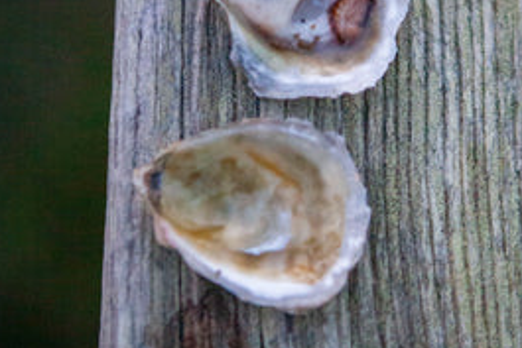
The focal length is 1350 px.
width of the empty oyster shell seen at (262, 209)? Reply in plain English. To grasp the empty oyster shell seen at (262, 209), the gripper must open about 40mm.
